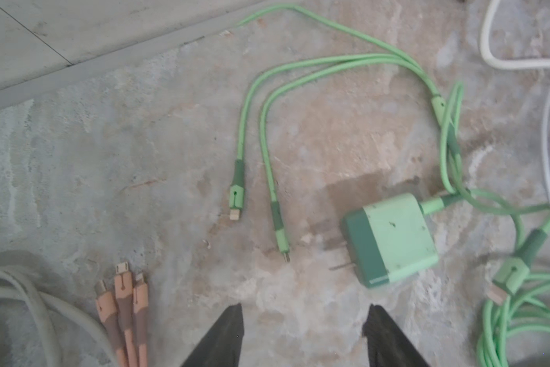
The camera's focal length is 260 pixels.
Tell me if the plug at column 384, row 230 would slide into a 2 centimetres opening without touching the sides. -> Nope
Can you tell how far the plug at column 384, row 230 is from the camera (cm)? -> 14.9 centimetres
